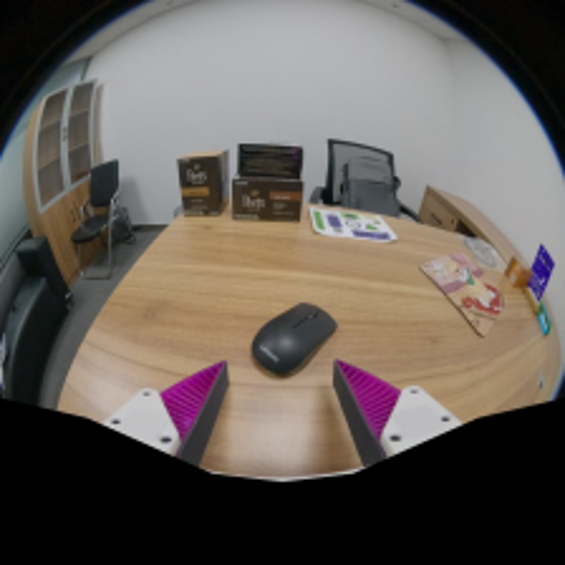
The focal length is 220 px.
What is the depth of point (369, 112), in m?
1.116
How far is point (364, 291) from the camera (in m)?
0.324
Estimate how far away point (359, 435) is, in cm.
8.4
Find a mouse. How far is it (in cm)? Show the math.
Pixel: (286, 344)
Edge pixels: (272, 317), (311, 357)
Apparent size = √((311 - 272)² + (357 - 317)²) = 56 px
True size ≈ 6.0 cm
Distance = focal length · true size / apparent size = 220 · 6.0 / 56 = 23.6 cm
